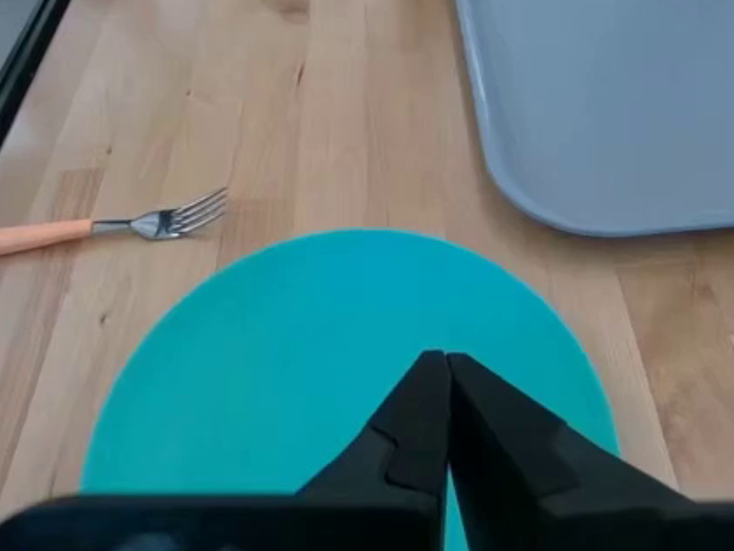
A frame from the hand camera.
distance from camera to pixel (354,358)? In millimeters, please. 298 millimetres
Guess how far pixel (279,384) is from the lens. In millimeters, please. 294 millimetres
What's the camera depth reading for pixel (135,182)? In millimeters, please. 400 millimetres
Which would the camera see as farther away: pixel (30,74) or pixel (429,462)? pixel (30,74)
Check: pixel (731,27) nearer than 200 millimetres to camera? no
